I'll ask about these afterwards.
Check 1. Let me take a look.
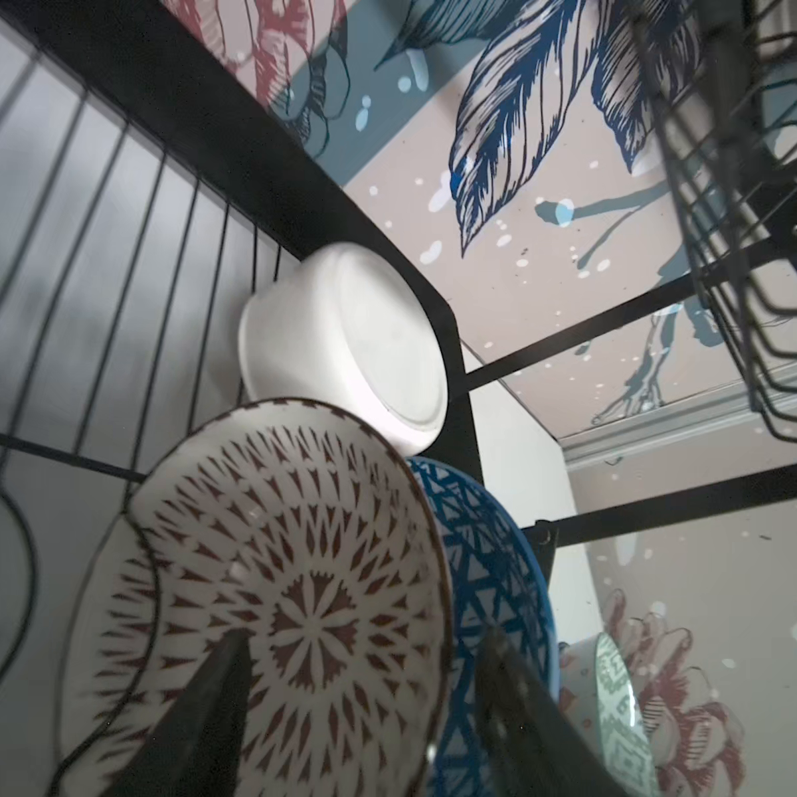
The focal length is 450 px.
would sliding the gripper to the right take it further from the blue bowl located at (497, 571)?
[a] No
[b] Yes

a

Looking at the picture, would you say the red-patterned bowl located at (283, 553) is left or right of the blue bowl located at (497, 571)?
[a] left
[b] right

a

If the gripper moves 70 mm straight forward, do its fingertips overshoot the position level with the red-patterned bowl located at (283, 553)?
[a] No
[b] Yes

b

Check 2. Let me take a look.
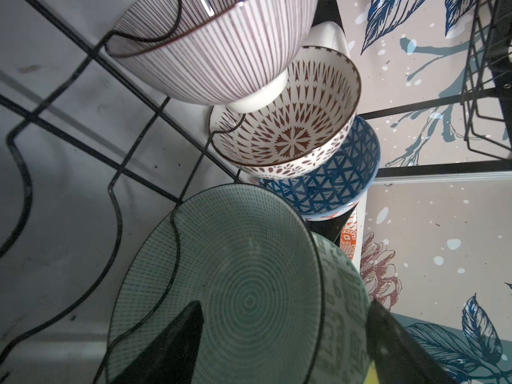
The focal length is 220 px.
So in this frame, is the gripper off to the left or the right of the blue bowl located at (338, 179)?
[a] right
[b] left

b

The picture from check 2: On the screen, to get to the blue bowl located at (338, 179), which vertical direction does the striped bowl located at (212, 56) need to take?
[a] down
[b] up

a

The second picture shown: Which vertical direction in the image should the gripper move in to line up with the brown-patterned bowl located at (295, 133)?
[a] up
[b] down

a

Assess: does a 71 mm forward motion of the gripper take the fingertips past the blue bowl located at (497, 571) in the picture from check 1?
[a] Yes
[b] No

a

